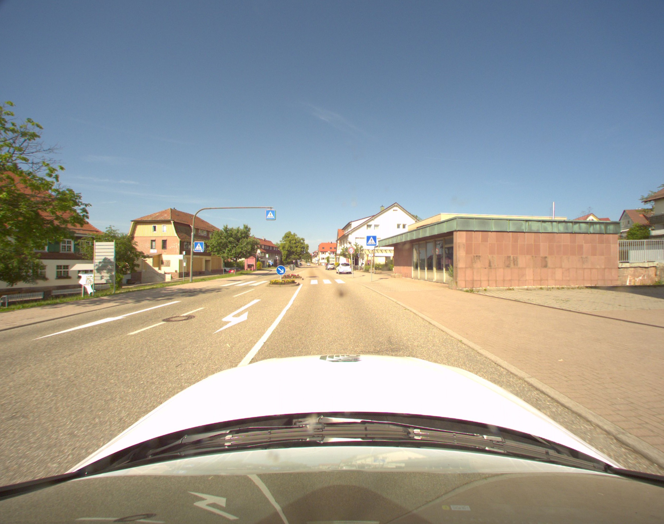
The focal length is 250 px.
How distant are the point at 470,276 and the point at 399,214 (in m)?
37.8

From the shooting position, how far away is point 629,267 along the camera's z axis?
43.2ft

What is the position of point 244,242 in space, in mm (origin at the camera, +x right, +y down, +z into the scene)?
(-11160, -2166, 30007)

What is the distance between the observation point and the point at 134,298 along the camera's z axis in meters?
11.2

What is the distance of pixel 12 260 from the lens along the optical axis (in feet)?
84.9

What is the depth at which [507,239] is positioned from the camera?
1230 centimetres

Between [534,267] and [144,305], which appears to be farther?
[534,267]

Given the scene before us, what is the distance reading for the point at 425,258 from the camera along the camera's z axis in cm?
1757

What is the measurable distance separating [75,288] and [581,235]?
54.9 metres

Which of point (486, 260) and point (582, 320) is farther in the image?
point (486, 260)

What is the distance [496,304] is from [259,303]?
27.1 ft

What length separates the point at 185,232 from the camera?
4925 centimetres

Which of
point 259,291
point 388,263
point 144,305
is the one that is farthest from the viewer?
point 388,263

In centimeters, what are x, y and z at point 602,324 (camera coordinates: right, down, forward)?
(578, 137, 539)

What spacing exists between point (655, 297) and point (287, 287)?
1608cm

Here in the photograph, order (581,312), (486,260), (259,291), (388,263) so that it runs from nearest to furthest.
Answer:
(581,312) < (486,260) < (259,291) < (388,263)

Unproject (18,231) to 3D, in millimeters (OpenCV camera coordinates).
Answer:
(-11089, -999, 8644)

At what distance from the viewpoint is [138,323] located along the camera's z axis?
259 inches

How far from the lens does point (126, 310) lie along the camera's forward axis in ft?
27.3

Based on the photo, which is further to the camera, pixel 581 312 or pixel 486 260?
pixel 486 260

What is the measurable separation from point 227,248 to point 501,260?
86.2 ft

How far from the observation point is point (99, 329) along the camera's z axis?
19.5ft

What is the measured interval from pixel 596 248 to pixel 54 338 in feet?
69.0
